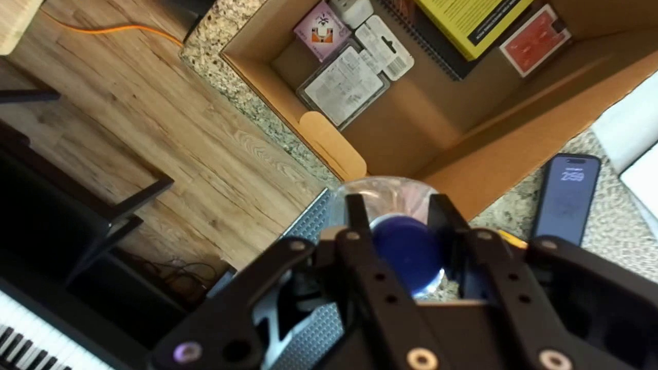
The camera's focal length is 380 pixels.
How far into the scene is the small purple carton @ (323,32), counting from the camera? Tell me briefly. The small purple carton @ (323,32) sits 21.6 inches from the camera.
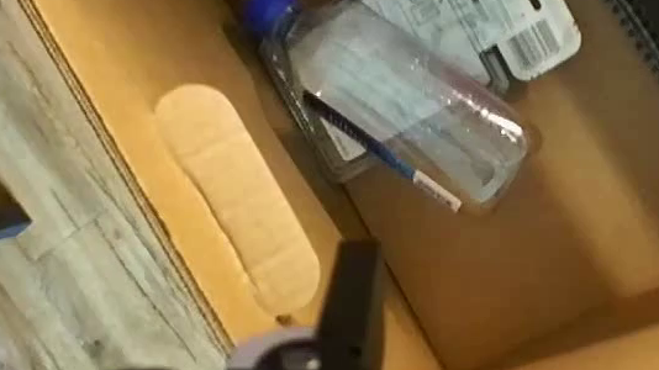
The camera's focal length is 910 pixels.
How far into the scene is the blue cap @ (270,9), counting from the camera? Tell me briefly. The blue cap @ (270,9) sits 20.0 inches from the camera.
